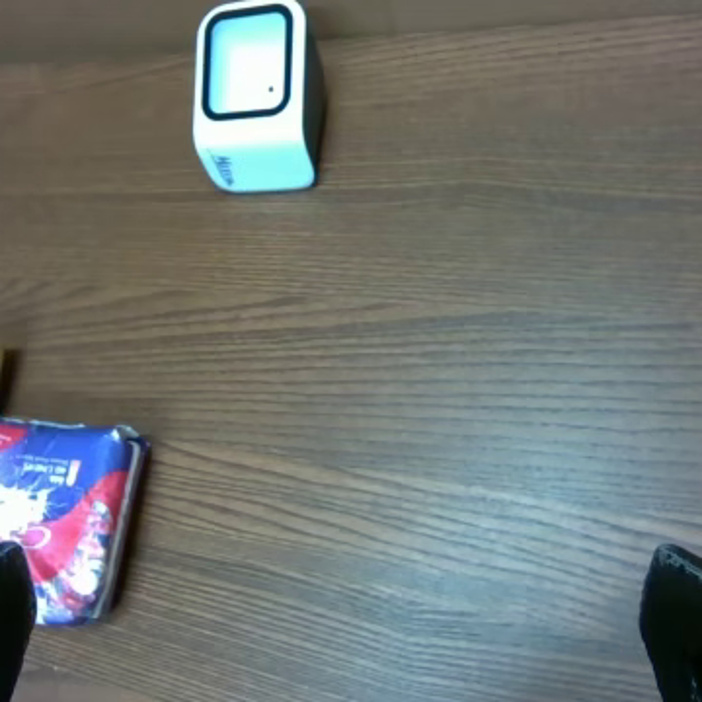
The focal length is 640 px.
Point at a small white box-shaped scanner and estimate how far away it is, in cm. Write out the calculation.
Location: (258, 110)
Edges: (195, 96), (324, 96)
Apparent size = 324 - 195 = 129 px
Physical size ≈ 10.1 cm
Distance = focal length * physical size / apparent size = 640 * 10.1 / 129 = 50.1 cm
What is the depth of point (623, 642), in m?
0.340
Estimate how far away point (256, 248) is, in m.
0.501
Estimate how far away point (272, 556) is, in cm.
40.8
